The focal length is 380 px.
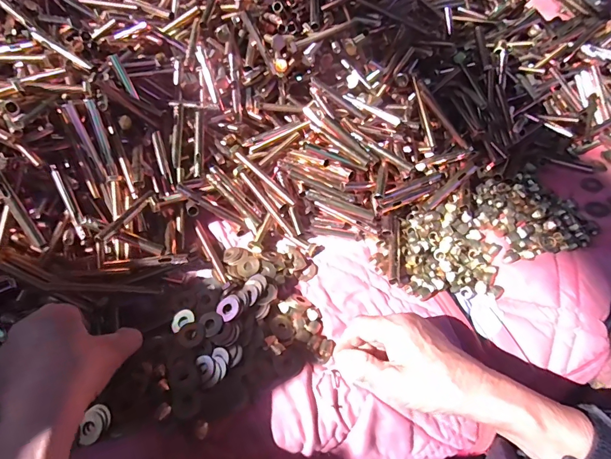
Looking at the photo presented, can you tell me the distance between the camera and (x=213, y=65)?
1.636 ft

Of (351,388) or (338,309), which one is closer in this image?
(351,388)

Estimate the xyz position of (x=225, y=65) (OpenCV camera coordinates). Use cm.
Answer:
(-10.5, -21.5, 49.9)

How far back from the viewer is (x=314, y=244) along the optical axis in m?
0.438

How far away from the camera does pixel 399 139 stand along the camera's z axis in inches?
18.41

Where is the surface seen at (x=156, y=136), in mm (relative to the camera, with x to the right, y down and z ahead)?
(-176, -109, 448)

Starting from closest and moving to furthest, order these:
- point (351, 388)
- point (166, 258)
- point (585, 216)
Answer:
point (351, 388)
point (166, 258)
point (585, 216)

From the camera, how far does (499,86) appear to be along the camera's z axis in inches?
20.86

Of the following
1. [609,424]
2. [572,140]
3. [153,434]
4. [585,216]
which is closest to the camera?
[609,424]

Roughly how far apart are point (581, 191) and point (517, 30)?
33.0 cm

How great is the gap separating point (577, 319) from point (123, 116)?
21.05 inches

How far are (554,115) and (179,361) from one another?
1.993 feet

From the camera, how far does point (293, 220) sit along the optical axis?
44.0 centimetres

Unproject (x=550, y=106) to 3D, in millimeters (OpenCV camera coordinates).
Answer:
(369, -185, 573)

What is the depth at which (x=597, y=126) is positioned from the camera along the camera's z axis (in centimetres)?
58.2

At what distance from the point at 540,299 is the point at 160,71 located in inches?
20.30

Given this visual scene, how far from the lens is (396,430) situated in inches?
13.70

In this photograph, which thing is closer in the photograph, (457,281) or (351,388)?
(351,388)

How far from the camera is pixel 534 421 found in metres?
0.263

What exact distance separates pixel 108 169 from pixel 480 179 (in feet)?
1.486

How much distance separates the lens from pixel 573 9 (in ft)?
2.634

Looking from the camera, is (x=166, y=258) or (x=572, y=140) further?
(x=572, y=140)
